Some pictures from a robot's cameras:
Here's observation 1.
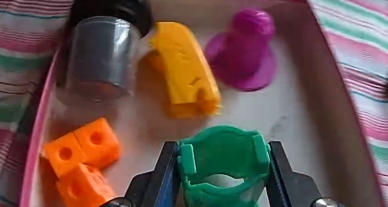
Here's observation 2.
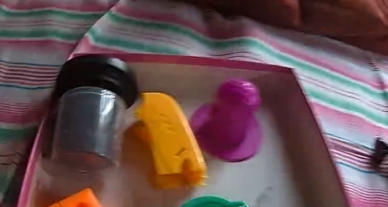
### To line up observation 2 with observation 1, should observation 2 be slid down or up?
up

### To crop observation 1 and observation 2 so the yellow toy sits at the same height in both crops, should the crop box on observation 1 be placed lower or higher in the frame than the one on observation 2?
higher

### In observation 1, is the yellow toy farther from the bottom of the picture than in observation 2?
yes

